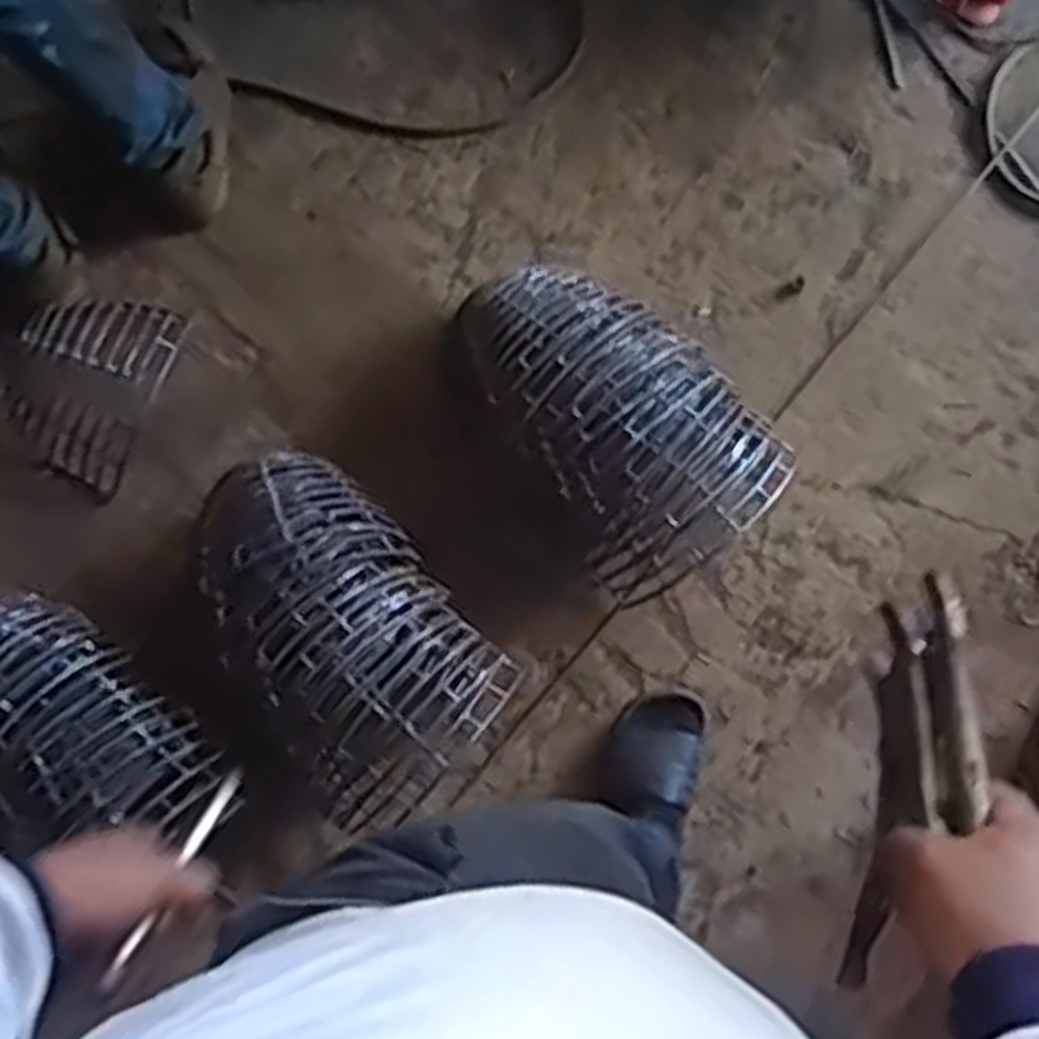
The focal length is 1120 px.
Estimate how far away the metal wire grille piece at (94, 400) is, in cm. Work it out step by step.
Edge pixels: (139, 301), (59, 478)
True size ~ 24.4 cm
Apparent size = sqrt((139 - 59)**2 + (478 - 301)**2) = 194 px
Depth = focal length * true size / apparent size = 1120 * 24.4 / 194 = 140.9 cm
